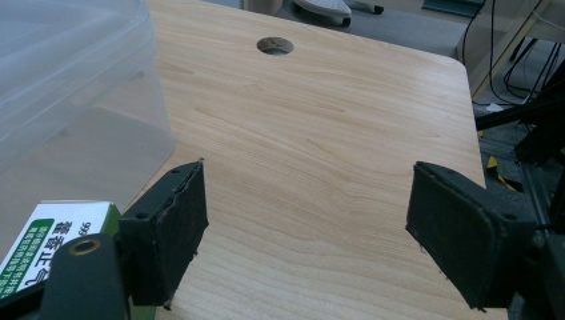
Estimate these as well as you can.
farther from camera (the surface at column 312, row 271 vs the surface at column 517, row 26) = the surface at column 517, row 26
the surface at column 241, row 263 camera distance = 192 millimetres
the surface at column 335, row 292 depth estimate = 184 millimetres
the surface at column 395, row 52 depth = 401 millimetres
3D dist the surface at column 241, row 263 to the surface at column 312, row 271 = 47 millimetres
depth offset the surface at column 360, row 303 relative to the surface at column 147, row 256 = 115 millimetres
